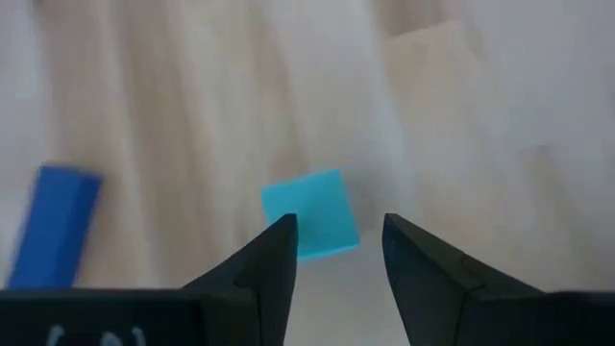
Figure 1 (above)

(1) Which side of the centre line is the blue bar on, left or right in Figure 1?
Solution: Left
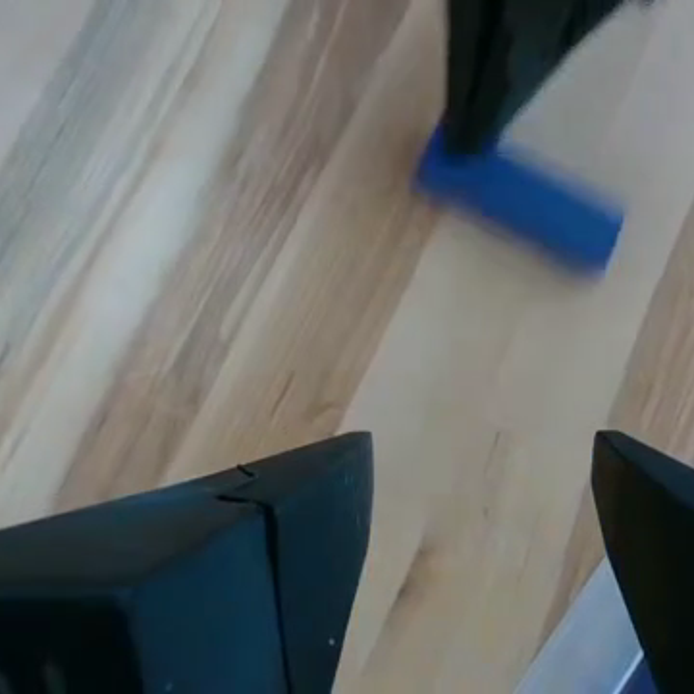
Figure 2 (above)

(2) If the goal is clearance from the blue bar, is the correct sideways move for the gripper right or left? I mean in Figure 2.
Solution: Left
